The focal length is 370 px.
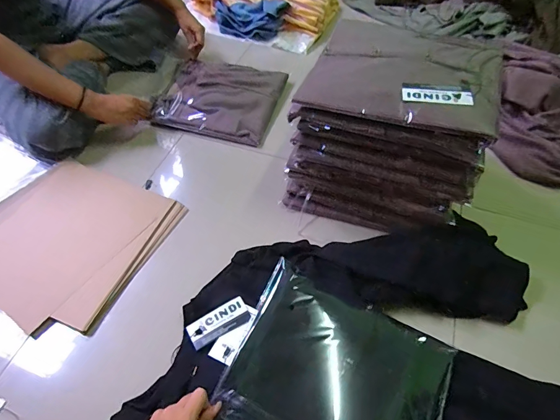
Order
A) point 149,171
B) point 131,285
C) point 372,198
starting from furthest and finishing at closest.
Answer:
point 149,171 > point 372,198 > point 131,285

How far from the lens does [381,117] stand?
50.9 cm

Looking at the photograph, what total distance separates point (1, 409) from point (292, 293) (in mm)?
416

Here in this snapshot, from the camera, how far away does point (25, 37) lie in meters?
0.796

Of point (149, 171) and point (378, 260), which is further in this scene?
point (149, 171)

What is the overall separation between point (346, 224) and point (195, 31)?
0.639m

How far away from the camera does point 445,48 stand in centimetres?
59.0

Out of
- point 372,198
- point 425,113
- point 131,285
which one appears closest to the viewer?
point 425,113

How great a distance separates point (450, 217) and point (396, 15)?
838 millimetres

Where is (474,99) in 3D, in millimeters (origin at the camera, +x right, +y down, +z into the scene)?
(260, -148, 503)

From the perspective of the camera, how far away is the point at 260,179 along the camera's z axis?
2.425ft

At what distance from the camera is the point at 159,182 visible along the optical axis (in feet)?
2.378

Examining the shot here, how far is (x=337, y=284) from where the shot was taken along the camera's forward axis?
536mm

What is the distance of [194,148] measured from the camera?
76.2 centimetres

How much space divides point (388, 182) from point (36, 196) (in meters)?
0.631

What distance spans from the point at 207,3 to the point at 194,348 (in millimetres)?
1048

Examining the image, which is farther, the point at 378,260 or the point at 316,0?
the point at 316,0

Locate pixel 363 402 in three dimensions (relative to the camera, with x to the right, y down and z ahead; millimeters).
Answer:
(107, 247, 473)

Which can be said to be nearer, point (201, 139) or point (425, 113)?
point (425, 113)

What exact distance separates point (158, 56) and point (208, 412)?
0.850 metres

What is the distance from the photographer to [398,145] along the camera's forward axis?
0.534 m

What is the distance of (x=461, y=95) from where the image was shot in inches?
20.02

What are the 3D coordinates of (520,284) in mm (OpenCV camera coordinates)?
(372, 116, 586)
